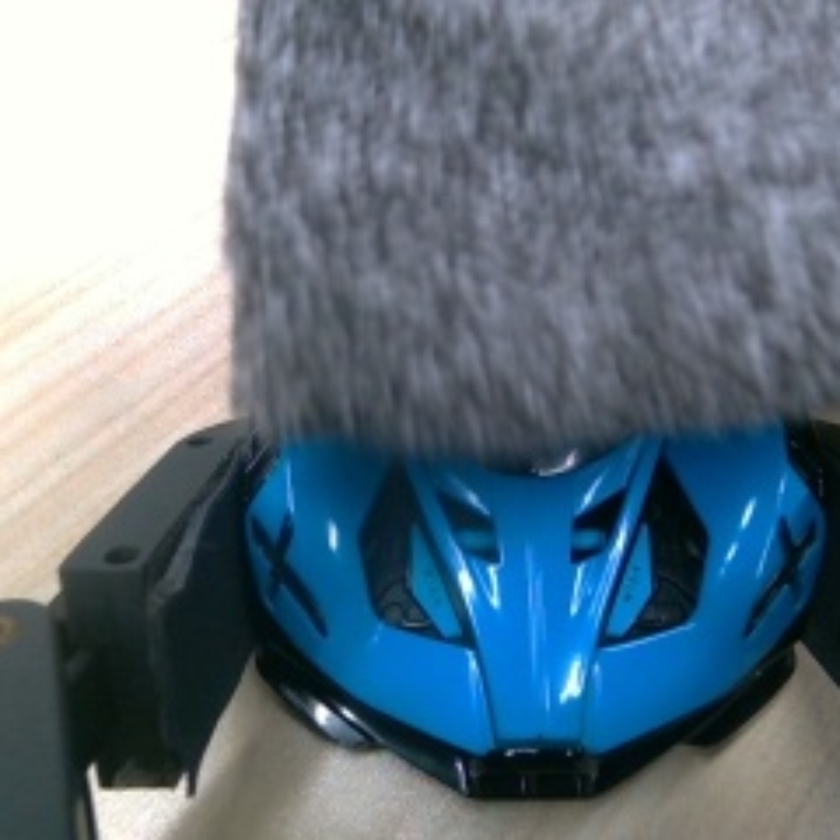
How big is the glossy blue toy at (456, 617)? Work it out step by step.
True span: about 5.5 cm
Edge pixels: (263, 624), (802, 607)
Span in the image = sqrt((802 - 263)^2 + (624 - 607)^2) = 539 px
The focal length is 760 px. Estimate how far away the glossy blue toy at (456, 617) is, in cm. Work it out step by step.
Depth = focal length * true span / span in the image = 760 * 5.5 / 539 = 7.8 cm
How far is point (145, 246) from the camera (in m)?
0.136
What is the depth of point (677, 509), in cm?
7.8
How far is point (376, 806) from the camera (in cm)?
9.3
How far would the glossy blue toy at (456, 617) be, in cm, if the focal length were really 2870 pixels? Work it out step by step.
Depth = focal length * true span / span in the image = 2870 * 5.5 / 539 = 29.3 cm
